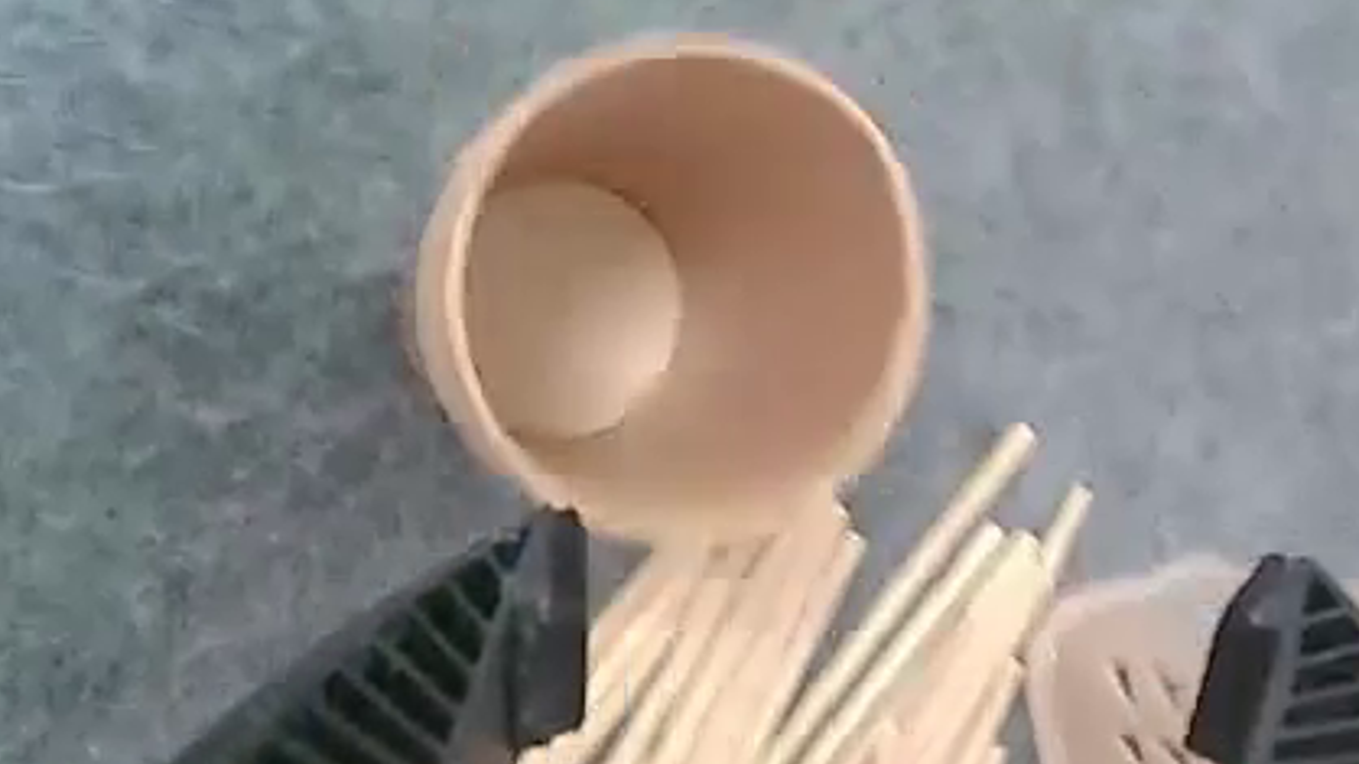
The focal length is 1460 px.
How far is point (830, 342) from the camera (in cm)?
25.4
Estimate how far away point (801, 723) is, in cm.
32.4
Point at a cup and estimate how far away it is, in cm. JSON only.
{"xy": [671, 284], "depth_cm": 30.8}
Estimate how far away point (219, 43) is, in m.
0.29
